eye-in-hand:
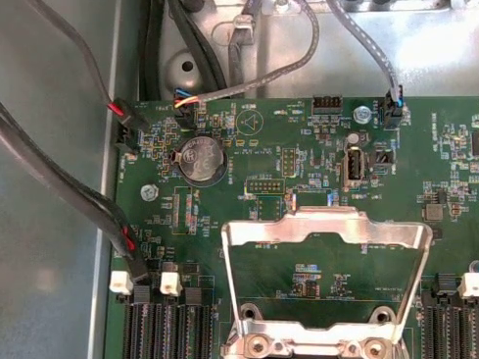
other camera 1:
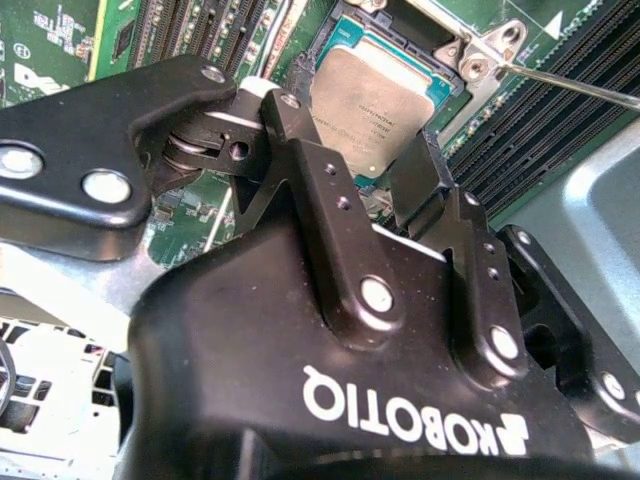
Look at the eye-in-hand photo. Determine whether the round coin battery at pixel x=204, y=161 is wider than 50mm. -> No
